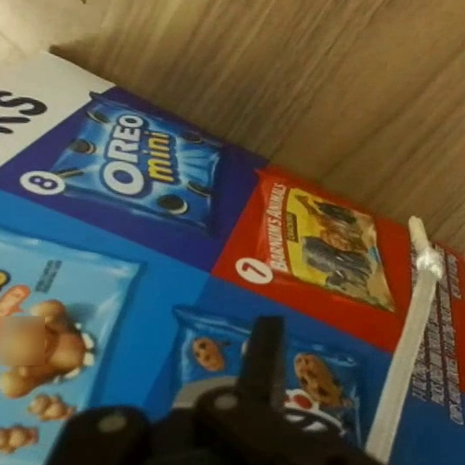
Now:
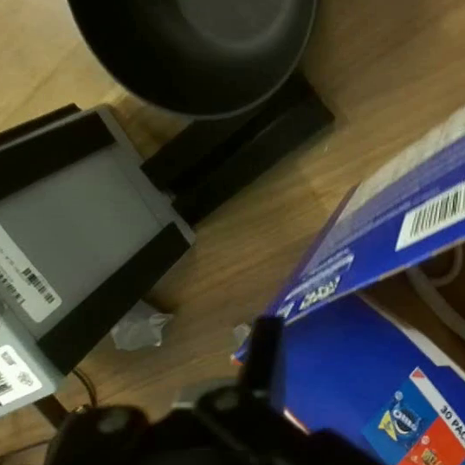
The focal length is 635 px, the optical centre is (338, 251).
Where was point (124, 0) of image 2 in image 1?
out of view
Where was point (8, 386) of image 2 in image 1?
out of view
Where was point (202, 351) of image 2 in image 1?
out of view
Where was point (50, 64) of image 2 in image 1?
out of view
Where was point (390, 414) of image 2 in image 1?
out of view
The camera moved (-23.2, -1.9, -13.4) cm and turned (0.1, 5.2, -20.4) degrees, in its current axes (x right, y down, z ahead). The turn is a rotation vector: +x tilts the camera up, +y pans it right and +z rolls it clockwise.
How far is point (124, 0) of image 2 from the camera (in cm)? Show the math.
In image 1: out of view, so can't triangulate
Depth: about 43.9 cm
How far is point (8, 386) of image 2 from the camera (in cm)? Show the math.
In image 1: out of view, so can't triangulate
Depth: about 37.5 cm
